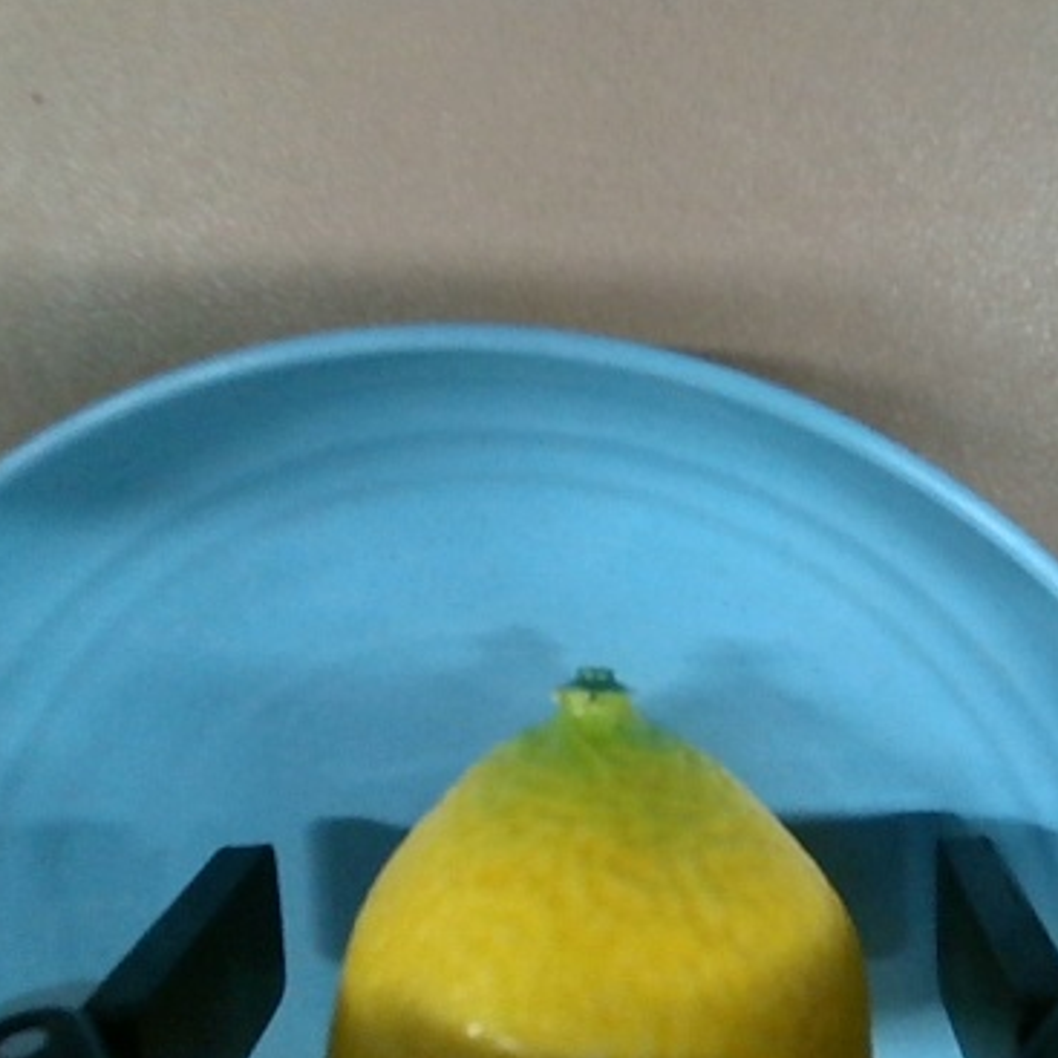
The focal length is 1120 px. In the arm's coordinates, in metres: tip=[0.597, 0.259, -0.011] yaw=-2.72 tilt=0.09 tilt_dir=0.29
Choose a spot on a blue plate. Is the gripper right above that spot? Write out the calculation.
Blue plate: pixel (252, 601)
Spot straight below the gripper: (611, 854)
Error right in the picture ≈ -0.045 m
Error up in the picture ≈ 0.042 m
Picture right, in the arm's axes = (cos(yaw), sin(yaw)) = (cos(-2.72), sin(-2.72)) = (-0.912, -0.409)
Picture up, in the arm's axes = (-sin(yaw), cos(yaw)) = (0.409, -0.912)
Move = error right × picture right + error up × picture up = -0.045 × (-0.912, -0.409) + 0.042 × (0.409, -0.912) = (0.058, -0.020) m
Goal = tip + move = (0.597, 0.259) + (0.058, -0.020) = (0.655, 0.239) m
Distance to move = √(0.058² + (-0.020)²) = 0.061 m
Lined up (within 0.02 m)? 0.061 ≥ 0.02, so no
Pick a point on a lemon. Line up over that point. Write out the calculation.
Lemon: pixel (598, 949)
Spot straight below the gripper: (611, 854)
Error right in the picture ≈ 0.008 m
Error up in the picture ≈ 0.020 m (measured parallel to the ground, though from here the point appears below the landing spot)
Picture right, in the arm's axes = (cos(yaw), sin(yaw)) = (cos(-2.72), sin(-2.72)) = (-0.912, -0.409)
Picture up, in the arm's axes = (-sin(yaw), cos(yaw)) = (0.409, -0.912)
Move = error right × picture right + error up × picture up = 0.008 × (-0.912, -0.409) + 0.020 × (0.409, -0.912) = (0.001, -0.022) m
Goal = tip + move = (0.597, 0.259) + (0.001, -0.022) = (0.598, 0.237) m
Distance to move = √(0.001² + (-0.022)²) = 0.022 m
Lined up before the move (within 0.02 m)? 0.022 ≥ 0.02, so no
